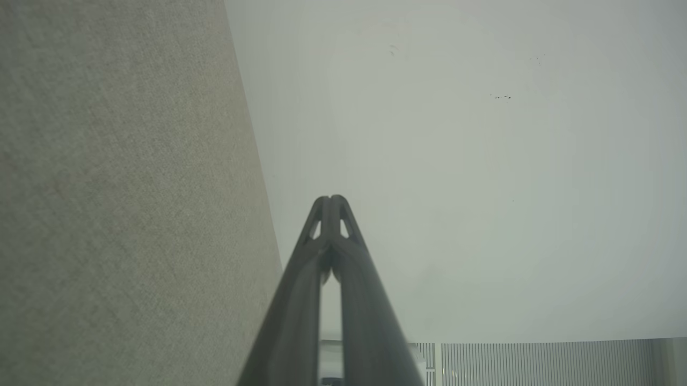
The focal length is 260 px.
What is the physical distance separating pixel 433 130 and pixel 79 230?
49.3cm

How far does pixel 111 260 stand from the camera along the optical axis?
0.507ft

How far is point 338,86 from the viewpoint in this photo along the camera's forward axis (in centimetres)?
46.7

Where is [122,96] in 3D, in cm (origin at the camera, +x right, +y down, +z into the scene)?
(-13.6, -5.6, 15.9)

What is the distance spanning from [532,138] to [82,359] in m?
0.65

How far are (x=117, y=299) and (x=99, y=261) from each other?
1.17 inches

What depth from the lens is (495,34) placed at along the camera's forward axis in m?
0.40

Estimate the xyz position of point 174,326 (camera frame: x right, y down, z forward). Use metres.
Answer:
(-0.135, 0.115, 0.208)

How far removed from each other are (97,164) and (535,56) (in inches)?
22.34

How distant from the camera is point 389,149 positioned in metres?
0.52

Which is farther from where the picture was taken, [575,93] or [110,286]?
[575,93]

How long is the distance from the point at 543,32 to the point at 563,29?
0.102 ft

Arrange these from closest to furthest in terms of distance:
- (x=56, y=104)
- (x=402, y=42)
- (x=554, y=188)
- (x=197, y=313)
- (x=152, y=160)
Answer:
(x=56, y=104) < (x=152, y=160) < (x=197, y=313) < (x=402, y=42) < (x=554, y=188)

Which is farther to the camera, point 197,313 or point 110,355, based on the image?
point 197,313

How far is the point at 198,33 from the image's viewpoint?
0.786 ft

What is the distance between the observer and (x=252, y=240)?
36.7 centimetres

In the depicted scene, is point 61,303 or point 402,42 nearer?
point 61,303

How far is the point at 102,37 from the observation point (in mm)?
144

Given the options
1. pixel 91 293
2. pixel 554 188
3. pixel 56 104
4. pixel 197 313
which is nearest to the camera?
pixel 56 104

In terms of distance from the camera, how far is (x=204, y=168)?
250 millimetres

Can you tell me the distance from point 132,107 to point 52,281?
109 millimetres

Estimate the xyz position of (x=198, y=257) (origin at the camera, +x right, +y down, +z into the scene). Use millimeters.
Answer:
(-130, 67, 239)

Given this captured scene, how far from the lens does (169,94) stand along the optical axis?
0.663 ft
